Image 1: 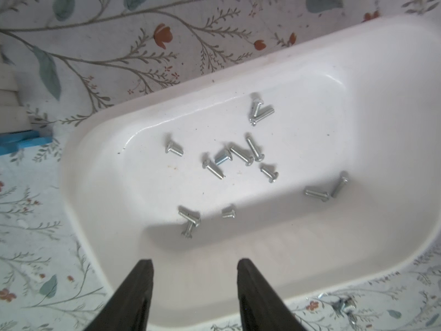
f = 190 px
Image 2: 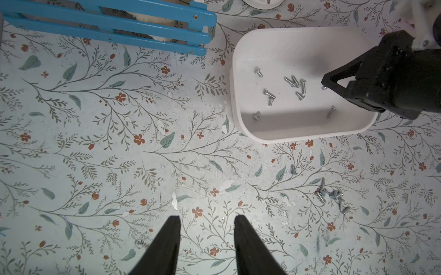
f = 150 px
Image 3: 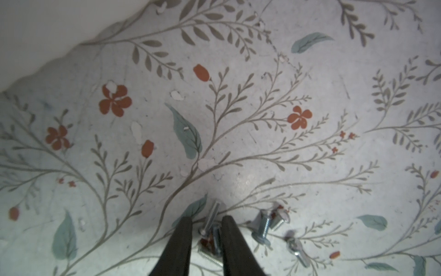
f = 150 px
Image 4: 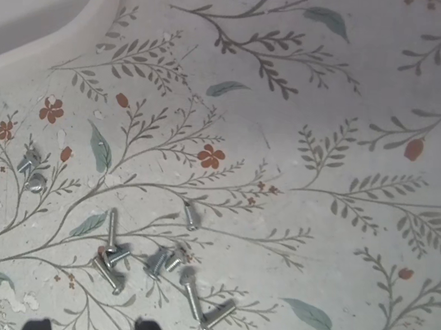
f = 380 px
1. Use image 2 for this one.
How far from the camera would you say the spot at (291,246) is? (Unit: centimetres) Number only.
30.9
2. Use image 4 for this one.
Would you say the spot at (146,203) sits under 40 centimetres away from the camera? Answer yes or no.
yes
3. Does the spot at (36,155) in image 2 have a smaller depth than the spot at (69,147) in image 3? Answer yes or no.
no
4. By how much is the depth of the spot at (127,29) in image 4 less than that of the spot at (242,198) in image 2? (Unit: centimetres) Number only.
6.4
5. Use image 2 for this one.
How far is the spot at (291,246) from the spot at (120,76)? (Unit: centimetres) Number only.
44.3
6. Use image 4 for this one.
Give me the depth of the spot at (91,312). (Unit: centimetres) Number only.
23.3
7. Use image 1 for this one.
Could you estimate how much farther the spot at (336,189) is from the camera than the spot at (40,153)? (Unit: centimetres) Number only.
4.6
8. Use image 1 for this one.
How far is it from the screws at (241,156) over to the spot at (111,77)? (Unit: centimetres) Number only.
12.8
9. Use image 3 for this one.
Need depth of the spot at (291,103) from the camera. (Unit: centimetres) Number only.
8.9
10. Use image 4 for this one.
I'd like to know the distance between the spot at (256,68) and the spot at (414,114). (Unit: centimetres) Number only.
8.2
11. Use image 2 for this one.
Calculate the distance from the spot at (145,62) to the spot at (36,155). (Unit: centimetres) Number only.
23.3
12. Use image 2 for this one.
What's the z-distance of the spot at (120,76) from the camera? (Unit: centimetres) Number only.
27.2
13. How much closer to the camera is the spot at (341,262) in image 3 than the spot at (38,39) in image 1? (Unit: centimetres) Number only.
2.1
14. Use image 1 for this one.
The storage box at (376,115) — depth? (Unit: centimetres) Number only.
16.7
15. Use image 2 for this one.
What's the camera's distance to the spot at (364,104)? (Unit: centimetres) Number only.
20.4
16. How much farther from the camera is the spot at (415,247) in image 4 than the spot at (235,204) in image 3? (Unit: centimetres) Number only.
15.0
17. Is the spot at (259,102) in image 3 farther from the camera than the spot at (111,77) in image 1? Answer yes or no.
no
